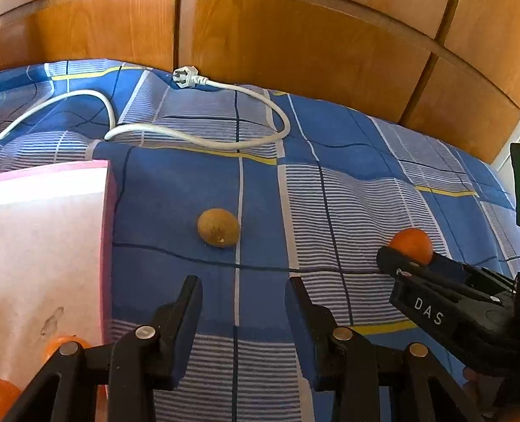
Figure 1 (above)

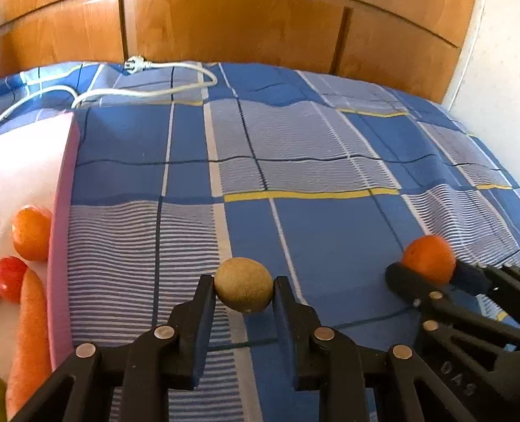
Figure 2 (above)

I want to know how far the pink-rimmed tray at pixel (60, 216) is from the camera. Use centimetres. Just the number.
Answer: 12.8
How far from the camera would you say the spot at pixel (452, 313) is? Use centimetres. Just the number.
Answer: 9.1
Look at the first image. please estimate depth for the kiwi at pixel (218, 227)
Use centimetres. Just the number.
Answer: 16.9
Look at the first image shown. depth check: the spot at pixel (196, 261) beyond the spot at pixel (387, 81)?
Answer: no
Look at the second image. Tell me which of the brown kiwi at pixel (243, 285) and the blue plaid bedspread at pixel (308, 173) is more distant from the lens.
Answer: blue plaid bedspread
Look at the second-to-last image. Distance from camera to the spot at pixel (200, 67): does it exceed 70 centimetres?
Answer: no
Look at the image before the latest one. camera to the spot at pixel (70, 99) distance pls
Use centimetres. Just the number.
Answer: 25.3
